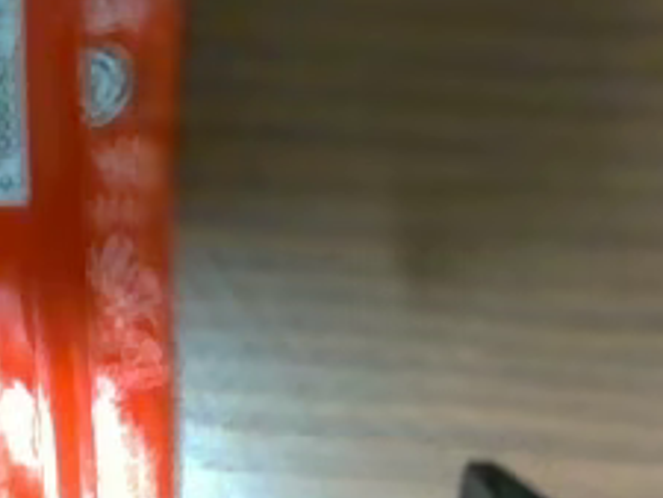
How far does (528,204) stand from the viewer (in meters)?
0.127

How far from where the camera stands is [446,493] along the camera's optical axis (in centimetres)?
13.6

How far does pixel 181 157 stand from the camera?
11.6cm

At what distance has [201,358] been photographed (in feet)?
0.403

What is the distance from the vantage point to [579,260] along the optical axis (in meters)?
0.131

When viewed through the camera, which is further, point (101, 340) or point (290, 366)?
point (290, 366)

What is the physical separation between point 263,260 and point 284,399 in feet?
0.063

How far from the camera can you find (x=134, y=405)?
103mm

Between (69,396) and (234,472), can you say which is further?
(234,472)

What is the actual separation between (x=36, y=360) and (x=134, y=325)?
0.011 meters

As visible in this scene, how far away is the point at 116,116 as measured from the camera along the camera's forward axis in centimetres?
9.3

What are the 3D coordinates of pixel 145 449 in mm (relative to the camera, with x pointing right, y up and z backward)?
(-21, -22, -105)

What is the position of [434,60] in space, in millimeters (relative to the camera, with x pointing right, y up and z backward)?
(12, 23, -119)

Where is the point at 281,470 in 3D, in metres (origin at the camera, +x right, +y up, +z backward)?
(-0.007, -0.029, -0.130)

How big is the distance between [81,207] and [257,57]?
0.032m

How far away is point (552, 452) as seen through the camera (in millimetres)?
138

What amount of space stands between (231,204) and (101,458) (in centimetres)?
3.5

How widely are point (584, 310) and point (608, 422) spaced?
16 mm

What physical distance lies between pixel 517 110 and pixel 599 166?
13 mm

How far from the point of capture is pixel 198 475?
0.127 meters
